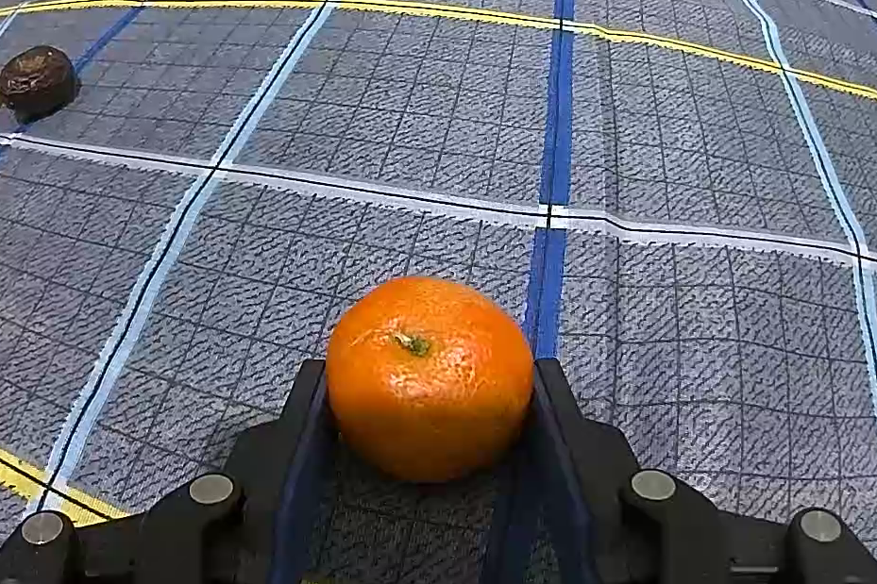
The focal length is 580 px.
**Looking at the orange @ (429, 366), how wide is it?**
Roughly 3.8 cm.

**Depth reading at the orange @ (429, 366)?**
The camera is 9.9 cm from the orange @ (429, 366).

